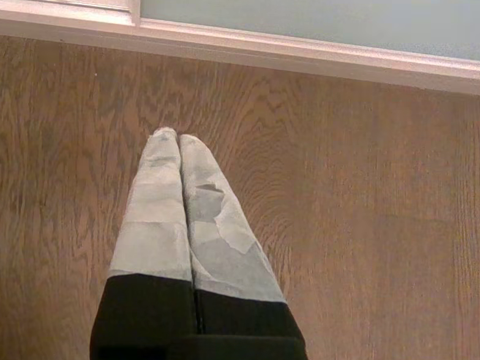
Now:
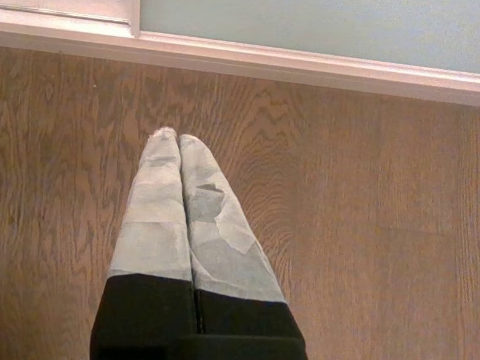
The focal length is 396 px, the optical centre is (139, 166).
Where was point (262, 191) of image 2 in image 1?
[262, 178]
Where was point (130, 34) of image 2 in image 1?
[130, 22]
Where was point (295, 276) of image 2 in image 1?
[294, 262]
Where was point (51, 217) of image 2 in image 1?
[53, 204]
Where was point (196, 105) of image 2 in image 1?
[196, 93]
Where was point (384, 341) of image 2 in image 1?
[382, 327]
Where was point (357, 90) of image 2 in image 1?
[355, 79]
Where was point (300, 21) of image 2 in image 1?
[299, 6]
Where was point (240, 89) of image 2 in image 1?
[239, 77]
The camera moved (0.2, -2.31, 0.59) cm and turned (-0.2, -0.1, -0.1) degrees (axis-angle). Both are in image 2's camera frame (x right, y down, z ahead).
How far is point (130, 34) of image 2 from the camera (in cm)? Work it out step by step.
Same point in image 1: (130, 22)
Lens distortion: small
Without the rotation = (130, 22) rotated by (0.2, 0.1, 0.1) degrees = (131, 20)
Parallax in y = 20 - 34 = -14 px
Pixels from centre = 20 - 166 = -146 px
Depth = (focal length * move down - pixels from centre * move ahead) / parallax = (396 * (-2.31) - (-146) * 0.59) / (-14) = (-914.76 - (-86.14)) / (-14) = -828.62 / (-14) = 59.2 cm
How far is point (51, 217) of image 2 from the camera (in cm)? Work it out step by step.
Same point in image 1: (53, 204)
Lens distortion: small
Without the rotation = (53, 204) rotated by (0.2, 0.1, 0.1) degrees = (54, 202)
Parallax in y = 202 - 217 = -15 px
Pixels from centre = 202 - 166 = 36 px
Depth = (focal length * move down - pixels from centre * move ahead) / parallax = (396 * (-2.31) - 36 * 0.59) / (-15) = (-914.76 - 21.24) / (-15) = -936 / (-15) = 62.4 cm
